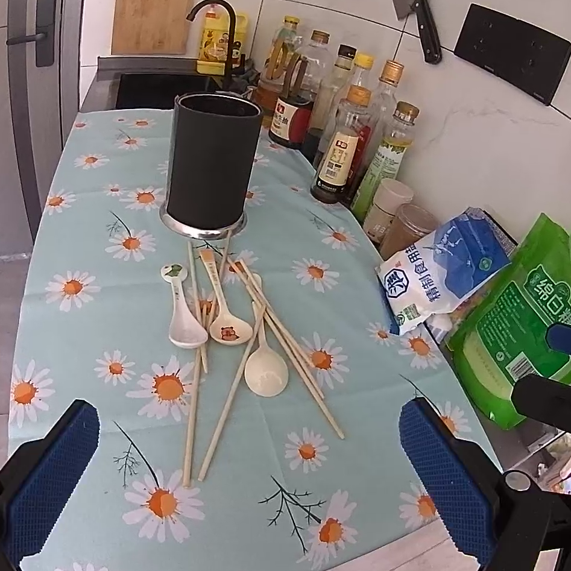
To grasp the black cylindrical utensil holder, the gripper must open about 9.9cm.
